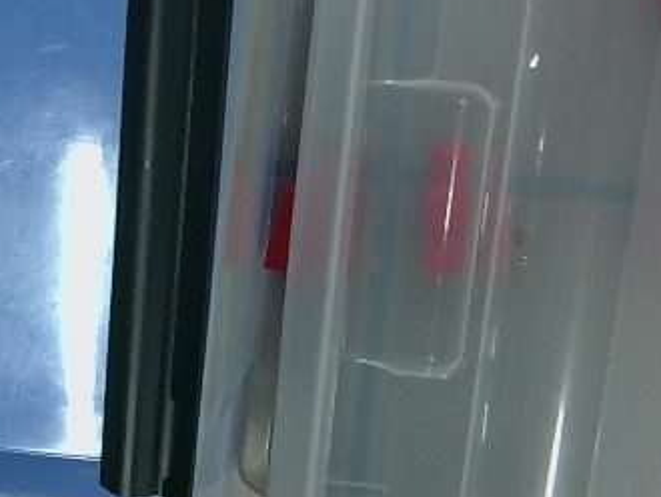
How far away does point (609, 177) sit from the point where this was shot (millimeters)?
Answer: Approximately 437 mm
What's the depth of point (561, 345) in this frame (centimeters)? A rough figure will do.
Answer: Approximately 45 cm
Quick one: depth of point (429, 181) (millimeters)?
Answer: Approximately 433 mm
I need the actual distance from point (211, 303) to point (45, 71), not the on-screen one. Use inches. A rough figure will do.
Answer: Approximately 8 in
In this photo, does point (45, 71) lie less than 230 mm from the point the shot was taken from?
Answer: No
